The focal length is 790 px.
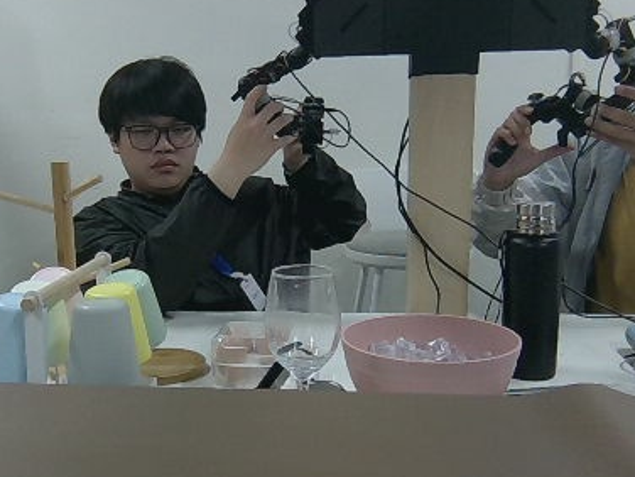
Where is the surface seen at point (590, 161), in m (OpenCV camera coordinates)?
(0.534, -0.149, 1.618)

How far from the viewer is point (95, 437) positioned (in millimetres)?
589

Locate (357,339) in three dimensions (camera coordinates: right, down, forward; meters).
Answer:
(0.046, 0.118, 0.926)

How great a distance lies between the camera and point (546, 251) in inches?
39.56

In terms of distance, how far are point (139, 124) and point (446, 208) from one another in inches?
22.66

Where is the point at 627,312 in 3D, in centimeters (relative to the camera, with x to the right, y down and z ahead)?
(59.9, 14.5, 158.2)

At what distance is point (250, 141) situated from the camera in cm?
130.7

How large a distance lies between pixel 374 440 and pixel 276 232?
93.0 cm

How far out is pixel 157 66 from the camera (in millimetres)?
1430

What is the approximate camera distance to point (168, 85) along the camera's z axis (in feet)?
4.650

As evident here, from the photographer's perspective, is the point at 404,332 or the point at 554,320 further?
the point at 554,320

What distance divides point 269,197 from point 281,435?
921mm

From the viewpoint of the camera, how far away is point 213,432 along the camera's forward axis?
59.9 centimetres

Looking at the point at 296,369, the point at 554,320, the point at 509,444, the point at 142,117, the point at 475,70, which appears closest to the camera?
the point at 509,444

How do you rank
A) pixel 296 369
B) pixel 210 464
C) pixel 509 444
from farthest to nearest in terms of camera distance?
pixel 296 369, pixel 509 444, pixel 210 464

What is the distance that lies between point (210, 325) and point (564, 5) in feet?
2.389

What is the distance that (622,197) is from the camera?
5.176ft

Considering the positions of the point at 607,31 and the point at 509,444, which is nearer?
the point at 509,444

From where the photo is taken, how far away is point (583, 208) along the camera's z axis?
161.8cm

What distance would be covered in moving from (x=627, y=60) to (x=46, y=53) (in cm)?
184.5

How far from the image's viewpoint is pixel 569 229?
1.641 meters

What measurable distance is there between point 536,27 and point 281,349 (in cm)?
71.1

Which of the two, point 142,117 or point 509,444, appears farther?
point 142,117
